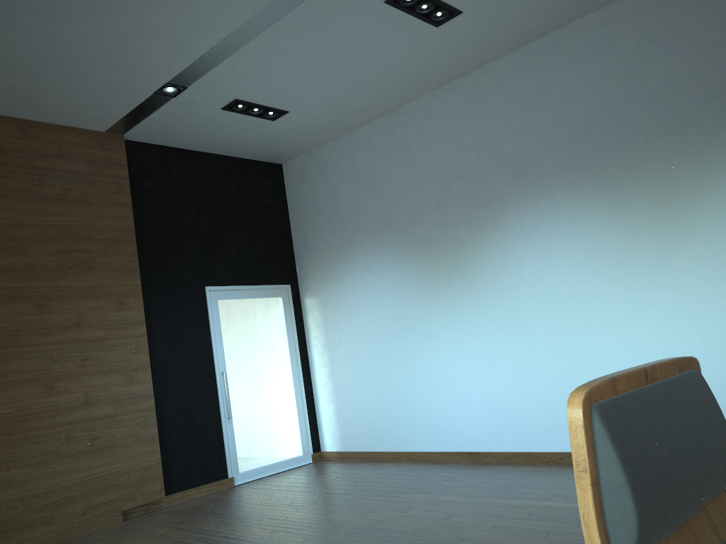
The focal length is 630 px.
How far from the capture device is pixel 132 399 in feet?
19.5

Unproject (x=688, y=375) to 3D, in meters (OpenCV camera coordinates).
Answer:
(0.48, 0.11, 0.92)

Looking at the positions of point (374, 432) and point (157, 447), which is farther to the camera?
point (374, 432)

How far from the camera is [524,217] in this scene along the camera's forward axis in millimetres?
5677

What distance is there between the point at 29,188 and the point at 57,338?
137 centimetres

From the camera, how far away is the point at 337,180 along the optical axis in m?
7.28

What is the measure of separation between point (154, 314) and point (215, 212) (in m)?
1.44

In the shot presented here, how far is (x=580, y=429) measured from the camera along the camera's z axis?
0.70 meters

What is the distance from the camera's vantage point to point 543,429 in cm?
563

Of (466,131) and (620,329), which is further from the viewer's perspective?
(466,131)

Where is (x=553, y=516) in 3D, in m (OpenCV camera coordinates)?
(1.22, 1.37, 4.01)

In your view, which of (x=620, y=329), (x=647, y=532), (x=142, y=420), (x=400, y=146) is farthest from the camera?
(x=400, y=146)

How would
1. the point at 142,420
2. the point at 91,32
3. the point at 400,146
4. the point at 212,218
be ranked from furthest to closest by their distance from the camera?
1. the point at 212,218
2. the point at 400,146
3. the point at 142,420
4. the point at 91,32

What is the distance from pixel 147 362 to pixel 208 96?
2.58 meters

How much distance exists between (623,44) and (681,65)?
1.68 ft

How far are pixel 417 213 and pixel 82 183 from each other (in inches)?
129

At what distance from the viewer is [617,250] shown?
512cm

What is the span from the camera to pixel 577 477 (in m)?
0.71

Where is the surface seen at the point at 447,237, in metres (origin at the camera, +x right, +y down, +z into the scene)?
(0.84, -0.63, 6.26)

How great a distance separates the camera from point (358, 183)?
7.07 metres

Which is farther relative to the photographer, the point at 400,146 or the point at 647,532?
the point at 400,146

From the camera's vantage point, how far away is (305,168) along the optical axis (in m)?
7.66

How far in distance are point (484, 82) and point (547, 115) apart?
0.77 m
